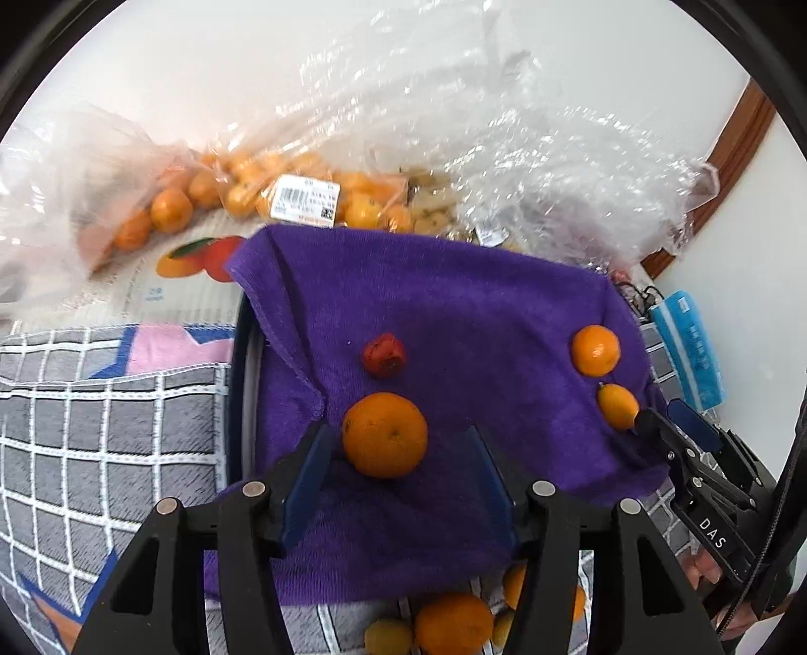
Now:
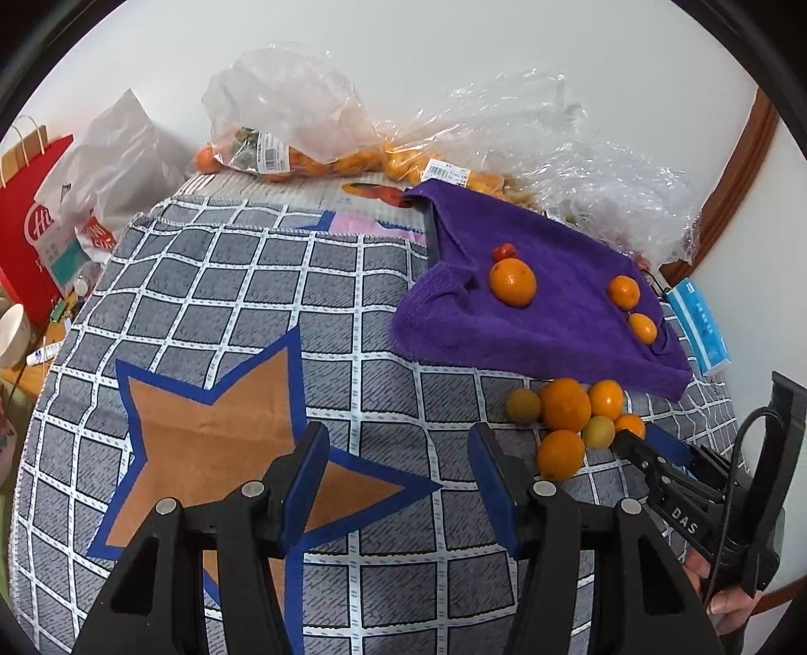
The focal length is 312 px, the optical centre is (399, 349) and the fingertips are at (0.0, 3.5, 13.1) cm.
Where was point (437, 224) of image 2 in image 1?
[258, 329]
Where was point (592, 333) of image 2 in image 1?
[539, 448]
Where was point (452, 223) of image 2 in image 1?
[288, 318]
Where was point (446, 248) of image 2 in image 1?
[276, 368]
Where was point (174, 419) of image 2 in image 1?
out of view
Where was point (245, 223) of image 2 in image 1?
[51, 378]
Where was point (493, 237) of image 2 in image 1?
[376, 302]
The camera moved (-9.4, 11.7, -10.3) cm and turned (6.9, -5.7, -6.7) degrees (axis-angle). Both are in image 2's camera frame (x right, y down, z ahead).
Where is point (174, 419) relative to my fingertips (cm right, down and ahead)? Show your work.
Match in image 1: out of view, so can't triangulate
Depth by eye ≈ 13.2 cm
Right of the camera ≈ -12.0 cm
Down from the camera ≈ 3.8 cm
From the fingertips = (right, down, depth) - fingertips = (-12.0, 3.8, 13.2) - (0.0, 3.5, 13.1) = (-12.0, 0.3, 0.1) cm
Would closing now pinch that exact spot? no
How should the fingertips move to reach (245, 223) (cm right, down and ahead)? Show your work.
Match in image 1: (51, 378)
Lens distortion: too large to triangulate
Depth by eye ≈ 23.3 cm
Right of the camera ≈ -13.4 cm
Down from the camera ≈ -11.1 cm
From the fingertips = (right, down, depth) - fingertips = (-13.4, -11.1, 23.3) - (0.0, 3.5, 13.1) = (-13.4, -14.6, 10.2) cm
Would closing now pinch that exact spot? no
